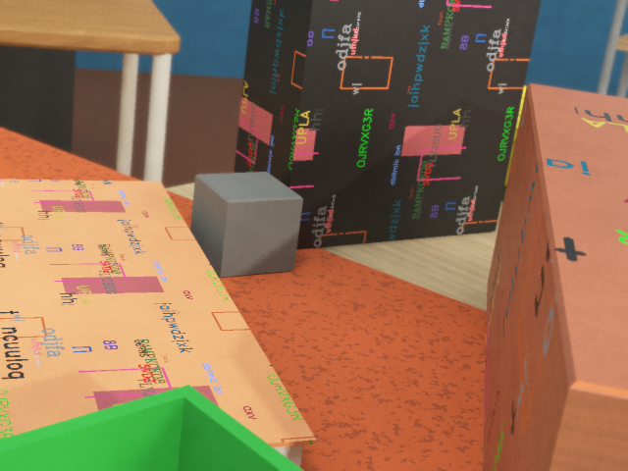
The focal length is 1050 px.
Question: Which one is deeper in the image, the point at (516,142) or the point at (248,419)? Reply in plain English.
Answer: Looking at the point at (248,419) and the point at (516,142), the one further back is the point at (516,142).

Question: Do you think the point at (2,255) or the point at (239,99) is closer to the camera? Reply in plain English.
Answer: Comparing the point at (2,255) and the point at (239,99), the smaller distance from the camera belongs to the point at (2,255).

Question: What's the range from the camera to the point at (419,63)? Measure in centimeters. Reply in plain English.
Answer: In camera coordinates, the point at (419,63) has a depth of 33.4 centimeters.

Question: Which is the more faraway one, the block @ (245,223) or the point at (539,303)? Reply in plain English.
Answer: Of the block @ (245,223) and the point at (539,303), the camera is farther from the block @ (245,223).

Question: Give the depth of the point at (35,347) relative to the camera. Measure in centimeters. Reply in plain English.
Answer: Along the camera's viewing axis, the point at (35,347) is 22.8 centimeters out.

